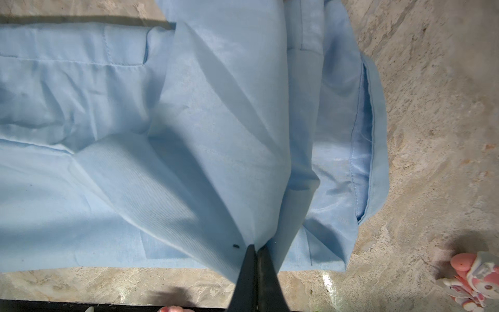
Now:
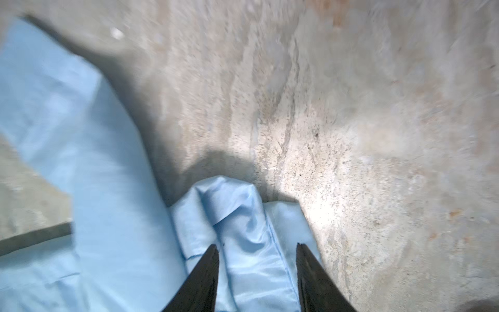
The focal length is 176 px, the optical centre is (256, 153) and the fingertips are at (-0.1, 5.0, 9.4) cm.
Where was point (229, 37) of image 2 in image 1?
out of view
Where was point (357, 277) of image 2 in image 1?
[394, 178]
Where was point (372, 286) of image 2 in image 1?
[402, 191]
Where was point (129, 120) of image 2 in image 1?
out of view
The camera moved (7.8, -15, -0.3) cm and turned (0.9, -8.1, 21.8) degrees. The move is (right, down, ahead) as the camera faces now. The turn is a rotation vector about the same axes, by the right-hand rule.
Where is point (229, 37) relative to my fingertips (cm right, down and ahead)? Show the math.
Match in image 1: out of view, so can't triangulate
Depth ≈ 14.3 cm
Right of the camera ≈ -2.2 cm
Down from the camera ≈ -8.9 cm
From the fingertips = (right, down, depth) - fingertips = (-2.2, -8.9, 14.3) - (-0.1, 5.0, 9.4) = (-2.1, -13.9, 4.9) cm
If I closed now, would that point be between the fingertips? no
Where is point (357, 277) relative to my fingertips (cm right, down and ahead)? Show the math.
Match in image 1: (394, 178)
Lens distortion: small
Corrected for the turn = (394, 178) rotated by (-0.9, 8.1, -21.8) degrees = (439, 119)
Parallax in y = 119 - 277 = -158 px
Pixels from centre = 119 - 153 = -34 px
Depth = (focal length × move down - pixels from centre × move ahead) / parallax = (176 × (-15) - (-34) × (-0.3)) / (-158) = (-2640 - 10.2) / (-158) = -2650.2 / (-158) = 16.8 cm
Right of the camera ≈ 9.6 cm
Down from the camera ≈ 11.1 cm
From the fingertips = (right, down, depth) - fingertips = (9.6, 11.1, 16.8) - (-0.1, 5.0, 9.4) = (9.7, 6.1, 7.4) cm
If I closed now, would that point be between the fingertips? no
